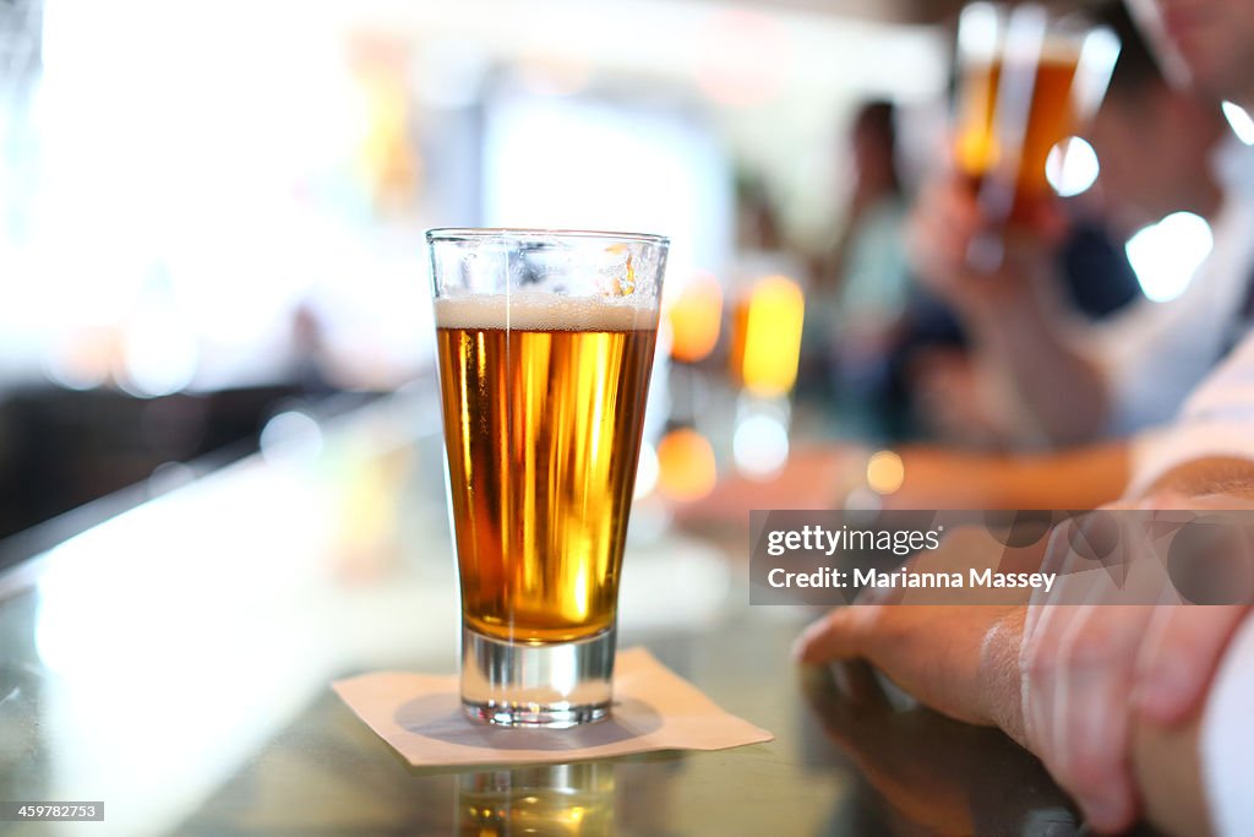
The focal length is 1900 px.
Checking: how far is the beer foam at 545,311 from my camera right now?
596 millimetres or so.
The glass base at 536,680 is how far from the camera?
It's about 599 millimetres away.
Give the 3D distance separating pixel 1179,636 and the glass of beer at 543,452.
About 205 millimetres apart.
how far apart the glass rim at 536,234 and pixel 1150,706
232 millimetres
